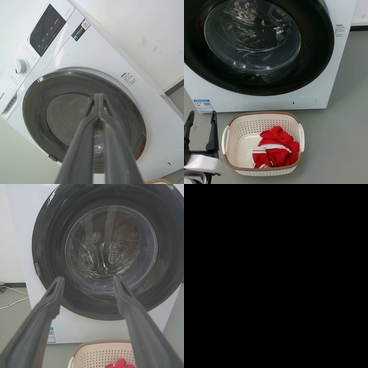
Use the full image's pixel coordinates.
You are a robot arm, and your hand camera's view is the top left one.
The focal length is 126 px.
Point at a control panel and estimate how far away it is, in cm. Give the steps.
Pixel: (46, 29)
Edges: (33, 47), (58, 12)
Size in pixels = sqrt((58 - 33)^2 + (47 - 12)^2) = 43 px
Actual size: about 14.9 cm
Distance = focal length * actual size / size in pixels = 126 * 14.9 / 43 = 43.7 cm
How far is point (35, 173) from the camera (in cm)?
111.6
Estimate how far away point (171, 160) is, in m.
0.53
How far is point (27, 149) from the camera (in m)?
1.22
